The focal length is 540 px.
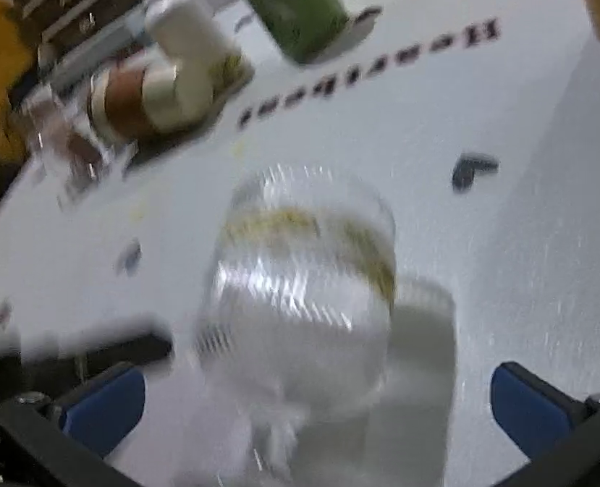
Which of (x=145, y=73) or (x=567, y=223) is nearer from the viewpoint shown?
(x=567, y=223)

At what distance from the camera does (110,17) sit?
1.130 metres

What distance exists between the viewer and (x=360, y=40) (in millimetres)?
400

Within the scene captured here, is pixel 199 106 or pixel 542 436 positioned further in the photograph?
pixel 199 106

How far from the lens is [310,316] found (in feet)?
0.505

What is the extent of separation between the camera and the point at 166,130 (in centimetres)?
46.4

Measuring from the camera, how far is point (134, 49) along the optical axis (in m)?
1.108

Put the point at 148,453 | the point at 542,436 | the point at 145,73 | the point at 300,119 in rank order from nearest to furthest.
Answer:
the point at 542,436 < the point at 148,453 < the point at 300,119 < the point at 145,73

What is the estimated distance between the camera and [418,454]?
6.82 inches

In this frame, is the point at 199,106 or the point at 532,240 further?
the point at 199,106

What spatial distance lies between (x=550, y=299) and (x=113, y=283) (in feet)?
0.946

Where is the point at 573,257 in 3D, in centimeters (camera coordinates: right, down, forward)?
(10.4, 0.6, 18.7)

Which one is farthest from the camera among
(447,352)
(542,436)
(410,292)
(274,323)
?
(410,292)

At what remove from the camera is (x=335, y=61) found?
15.58 inches

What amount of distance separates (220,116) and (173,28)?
9.4 centimetres

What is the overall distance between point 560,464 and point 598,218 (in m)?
0.155

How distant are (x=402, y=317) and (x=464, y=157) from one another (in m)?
0.091

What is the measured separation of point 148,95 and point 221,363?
1.113ft

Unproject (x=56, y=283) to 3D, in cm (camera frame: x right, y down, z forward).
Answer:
(-20.7, 3.4, 42.3)

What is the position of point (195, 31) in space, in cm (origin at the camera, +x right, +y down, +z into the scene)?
(-9.3, -18.7, 44.5)

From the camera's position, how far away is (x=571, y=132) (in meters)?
0.225

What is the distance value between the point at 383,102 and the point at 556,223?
15.6cm

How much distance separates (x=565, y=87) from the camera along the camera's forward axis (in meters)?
0.245
